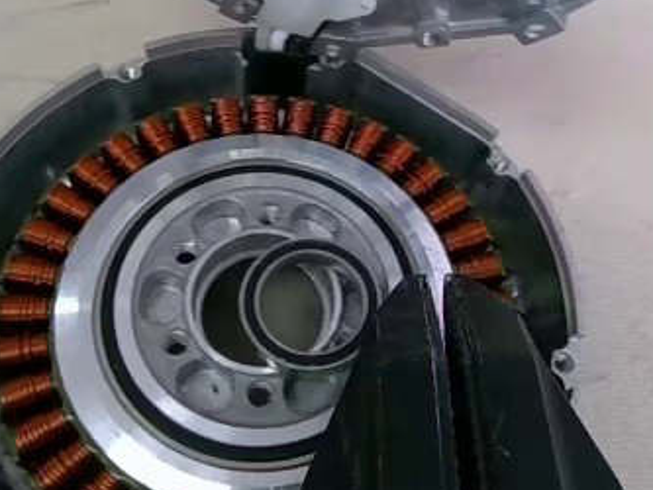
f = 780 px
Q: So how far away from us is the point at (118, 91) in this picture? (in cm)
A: 12.3
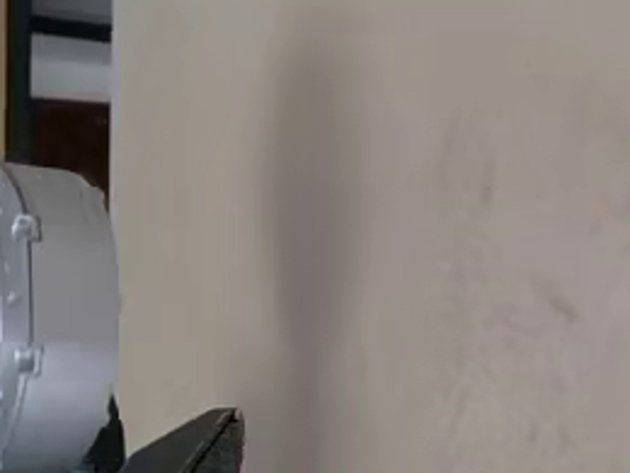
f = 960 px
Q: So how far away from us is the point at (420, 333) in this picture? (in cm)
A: 24.8
